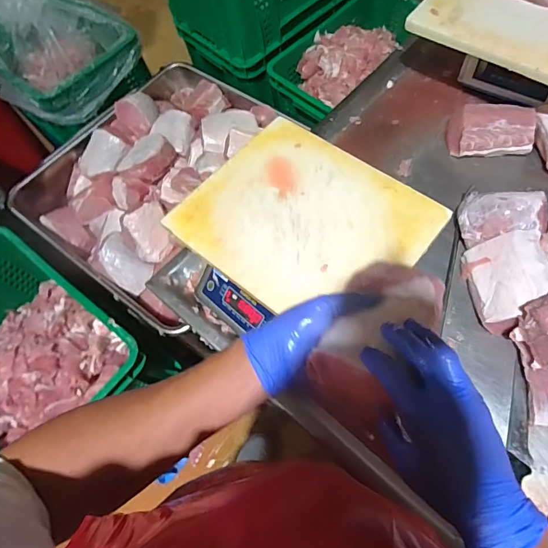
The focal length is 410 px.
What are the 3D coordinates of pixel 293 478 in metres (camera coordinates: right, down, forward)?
(0.019, 0.174, 0.353)

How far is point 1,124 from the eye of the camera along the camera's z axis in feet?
4.799

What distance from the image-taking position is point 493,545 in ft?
0.948

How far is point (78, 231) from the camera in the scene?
1137 mm

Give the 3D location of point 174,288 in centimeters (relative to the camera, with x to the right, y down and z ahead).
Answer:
(-17.4, 2.4, 76.5)

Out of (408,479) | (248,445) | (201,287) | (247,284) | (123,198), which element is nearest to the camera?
(408,479)

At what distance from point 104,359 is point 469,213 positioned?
33.35 inches

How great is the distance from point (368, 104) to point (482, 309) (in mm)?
543

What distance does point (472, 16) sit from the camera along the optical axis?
0.745m

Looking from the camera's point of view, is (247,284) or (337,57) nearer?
(247,284)

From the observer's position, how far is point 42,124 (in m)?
1.558

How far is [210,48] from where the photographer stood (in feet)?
3.948

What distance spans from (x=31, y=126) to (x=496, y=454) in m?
1.712

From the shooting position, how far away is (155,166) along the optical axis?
1050mm

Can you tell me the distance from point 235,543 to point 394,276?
312mm

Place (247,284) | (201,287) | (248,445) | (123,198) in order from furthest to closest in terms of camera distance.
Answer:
(248,445), (123,198), (201,287), (247,284)

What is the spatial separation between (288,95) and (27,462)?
1.037 m

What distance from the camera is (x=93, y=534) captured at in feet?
0.696

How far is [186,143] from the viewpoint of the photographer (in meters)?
1.135

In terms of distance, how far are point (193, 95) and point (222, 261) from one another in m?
0.831

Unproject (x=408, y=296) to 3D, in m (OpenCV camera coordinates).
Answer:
(0.144, 0.023, 0.418)

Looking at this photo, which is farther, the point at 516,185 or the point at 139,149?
the point at 139,149

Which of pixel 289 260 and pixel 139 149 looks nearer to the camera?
pixel 289 260
